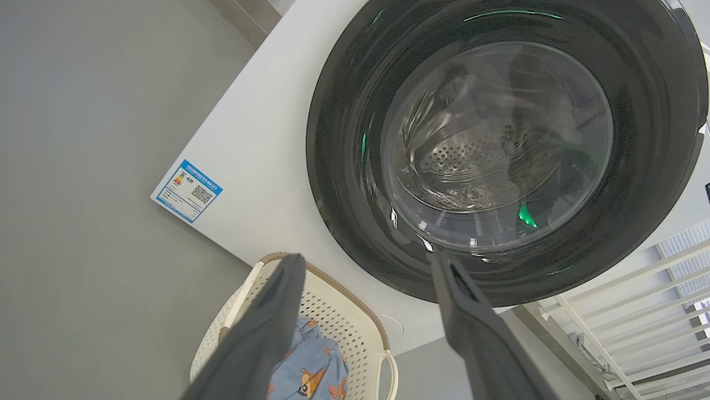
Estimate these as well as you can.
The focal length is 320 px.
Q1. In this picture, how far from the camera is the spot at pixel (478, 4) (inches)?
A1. ~12.1 in

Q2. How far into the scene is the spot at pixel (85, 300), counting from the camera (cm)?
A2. ~41.0 cm

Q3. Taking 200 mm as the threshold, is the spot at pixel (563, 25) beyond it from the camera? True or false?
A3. True

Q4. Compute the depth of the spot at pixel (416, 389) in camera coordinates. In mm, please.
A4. ~745 mm

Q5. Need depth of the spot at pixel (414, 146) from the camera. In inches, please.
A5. ~17.6 in

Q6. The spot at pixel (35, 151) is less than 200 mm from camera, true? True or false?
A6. False

